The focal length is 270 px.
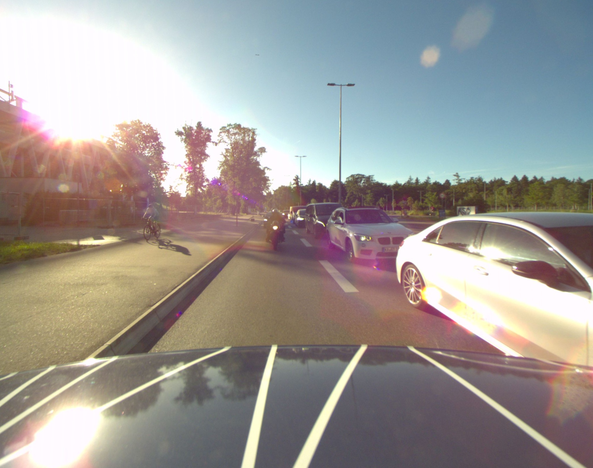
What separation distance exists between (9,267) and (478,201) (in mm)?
45047

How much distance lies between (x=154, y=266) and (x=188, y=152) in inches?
1972

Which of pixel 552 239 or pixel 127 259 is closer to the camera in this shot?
pixel 552 239

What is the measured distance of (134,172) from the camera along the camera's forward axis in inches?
1701

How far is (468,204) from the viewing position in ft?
125

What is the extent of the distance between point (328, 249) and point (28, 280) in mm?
8459

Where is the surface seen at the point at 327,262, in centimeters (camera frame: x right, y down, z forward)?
(89, 85, 823)

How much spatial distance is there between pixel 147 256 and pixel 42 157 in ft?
297

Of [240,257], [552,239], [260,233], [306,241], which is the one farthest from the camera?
[260,233]

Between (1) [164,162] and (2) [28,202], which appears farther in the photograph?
(1) [164,162]

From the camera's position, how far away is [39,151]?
64.2m

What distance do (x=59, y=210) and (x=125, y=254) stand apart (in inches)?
714

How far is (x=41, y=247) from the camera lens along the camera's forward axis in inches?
348

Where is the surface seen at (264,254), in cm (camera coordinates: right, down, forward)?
(-125, 74, 996)

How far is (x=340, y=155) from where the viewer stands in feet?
75.1

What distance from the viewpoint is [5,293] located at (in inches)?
178

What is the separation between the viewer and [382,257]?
268 inches

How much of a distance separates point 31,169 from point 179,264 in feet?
309

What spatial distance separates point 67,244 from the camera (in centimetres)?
1040

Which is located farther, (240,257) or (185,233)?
(185,233)

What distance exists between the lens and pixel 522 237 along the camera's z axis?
274cm

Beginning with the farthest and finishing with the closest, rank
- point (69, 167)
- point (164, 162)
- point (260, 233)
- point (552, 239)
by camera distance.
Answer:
point (69, 167)
point (164, 162)
point (260, 233)
point (552, 239)

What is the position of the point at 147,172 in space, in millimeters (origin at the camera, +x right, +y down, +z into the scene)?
(-27763, -11432, 46310)
